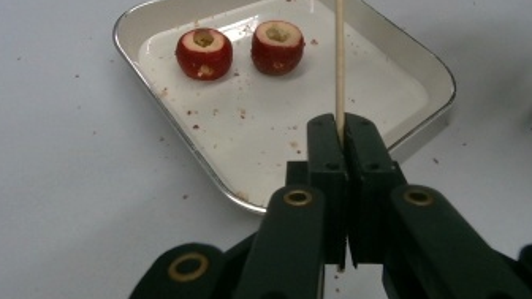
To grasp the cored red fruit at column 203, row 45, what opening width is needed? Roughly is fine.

3 cm

